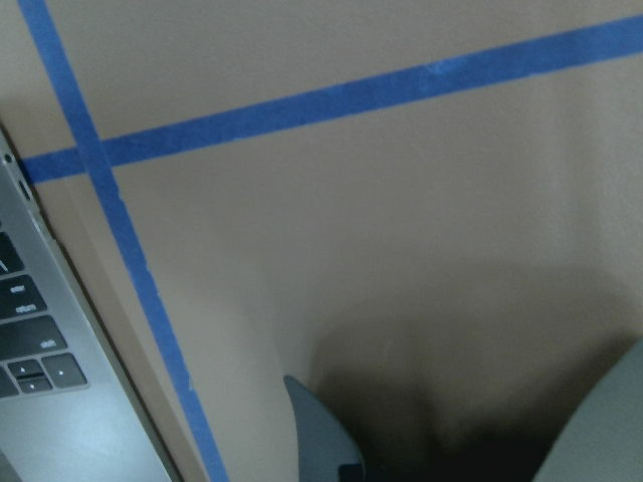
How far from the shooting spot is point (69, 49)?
0.16 m

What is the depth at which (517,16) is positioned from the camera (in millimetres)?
130

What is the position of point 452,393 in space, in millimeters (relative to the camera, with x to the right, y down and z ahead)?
(51, 60, 182)

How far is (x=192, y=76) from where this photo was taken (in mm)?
153

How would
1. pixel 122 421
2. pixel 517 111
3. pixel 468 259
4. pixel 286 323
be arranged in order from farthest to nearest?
pixel 122 421 → pixel 286 323 → pixel 468 259 → pixel 517 111

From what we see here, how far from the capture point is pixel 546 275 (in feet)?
0.52

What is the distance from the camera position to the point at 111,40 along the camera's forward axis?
0.501ft

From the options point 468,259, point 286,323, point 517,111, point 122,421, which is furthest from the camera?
point 122,421

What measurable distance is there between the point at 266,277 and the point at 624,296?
125 millimetres

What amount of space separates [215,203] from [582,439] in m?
0.14

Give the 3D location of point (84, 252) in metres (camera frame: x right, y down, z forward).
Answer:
(-0.096, 0.005, 0.187)

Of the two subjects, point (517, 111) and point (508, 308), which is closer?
point (517, 111)

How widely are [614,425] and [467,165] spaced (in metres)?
0.09

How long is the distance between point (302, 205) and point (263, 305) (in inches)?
1.79

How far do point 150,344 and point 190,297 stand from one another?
33mm

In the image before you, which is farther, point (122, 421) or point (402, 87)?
point (122, 421)

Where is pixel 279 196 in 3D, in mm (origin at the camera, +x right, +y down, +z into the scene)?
(-15, -15, 164)

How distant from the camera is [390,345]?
17.9 centimetres

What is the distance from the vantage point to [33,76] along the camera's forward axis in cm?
16.3

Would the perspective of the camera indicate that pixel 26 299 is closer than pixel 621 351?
No

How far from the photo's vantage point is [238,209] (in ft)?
0.55

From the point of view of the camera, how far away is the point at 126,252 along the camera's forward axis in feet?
0.60

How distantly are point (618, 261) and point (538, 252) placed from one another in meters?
0.03
